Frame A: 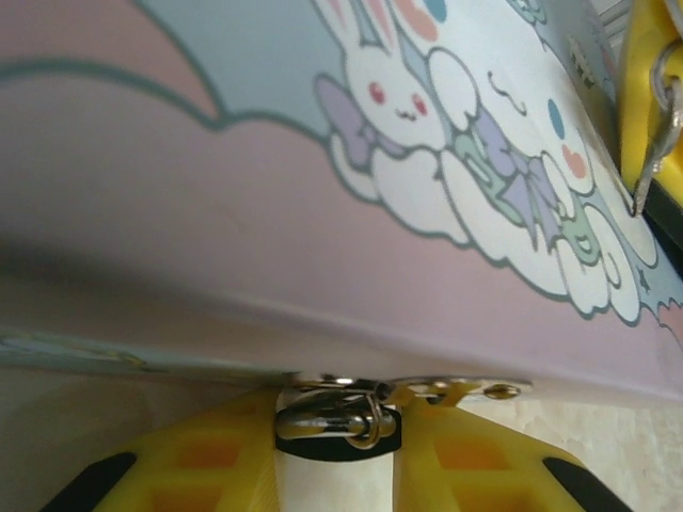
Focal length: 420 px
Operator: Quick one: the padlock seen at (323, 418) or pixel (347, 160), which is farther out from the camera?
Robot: the padlock seen at (323, 418)
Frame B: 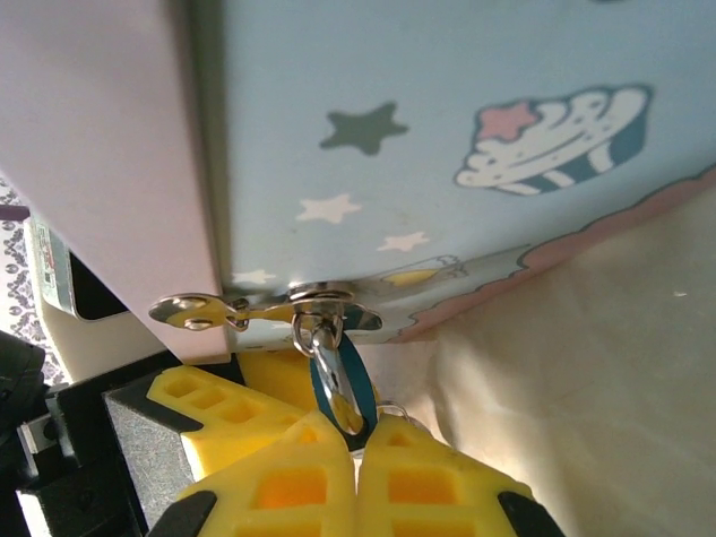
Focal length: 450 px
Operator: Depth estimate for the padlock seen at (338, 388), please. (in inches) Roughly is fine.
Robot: 4 inches
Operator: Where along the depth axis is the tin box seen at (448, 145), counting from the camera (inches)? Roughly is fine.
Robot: 2 inches
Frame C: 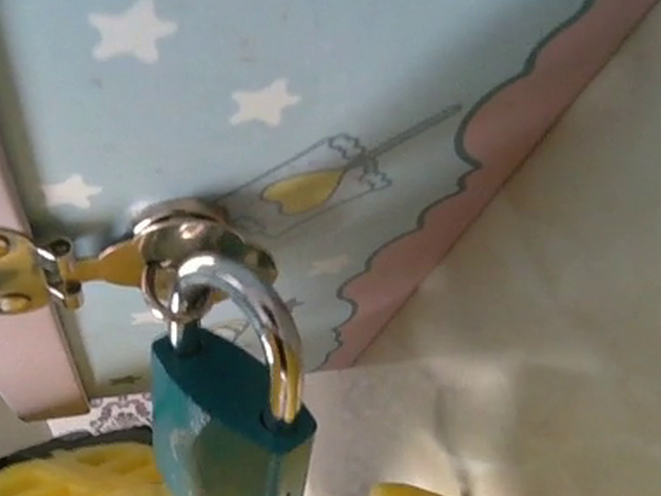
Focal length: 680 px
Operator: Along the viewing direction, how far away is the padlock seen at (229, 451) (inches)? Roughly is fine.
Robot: 3 inches
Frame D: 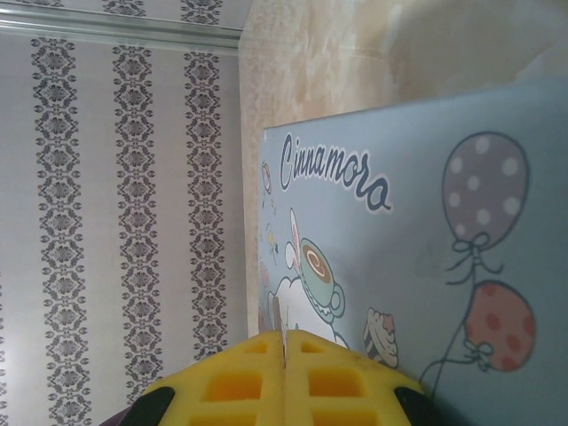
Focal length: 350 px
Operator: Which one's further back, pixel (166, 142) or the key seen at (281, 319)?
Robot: pixel (166, 142)
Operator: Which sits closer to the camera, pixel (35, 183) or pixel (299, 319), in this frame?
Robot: pixel (299, 319)
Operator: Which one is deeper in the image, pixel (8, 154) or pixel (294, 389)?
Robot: pixel (8, 154)
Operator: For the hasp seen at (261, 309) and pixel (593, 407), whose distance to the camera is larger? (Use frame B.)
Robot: the hasp seen at (261, 309)
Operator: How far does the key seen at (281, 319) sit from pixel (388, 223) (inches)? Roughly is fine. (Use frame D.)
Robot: 4 inches
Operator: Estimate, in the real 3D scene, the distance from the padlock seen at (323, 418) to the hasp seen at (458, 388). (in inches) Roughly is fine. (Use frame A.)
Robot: 1 inch
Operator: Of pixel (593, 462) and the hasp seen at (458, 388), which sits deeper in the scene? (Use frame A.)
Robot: pixel (593, 462)
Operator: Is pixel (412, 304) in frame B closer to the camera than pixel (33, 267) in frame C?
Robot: no
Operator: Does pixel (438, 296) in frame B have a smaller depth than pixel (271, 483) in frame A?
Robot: no
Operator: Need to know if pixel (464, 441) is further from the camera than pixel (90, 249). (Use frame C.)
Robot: yes
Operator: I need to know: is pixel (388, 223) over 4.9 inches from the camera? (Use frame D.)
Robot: no
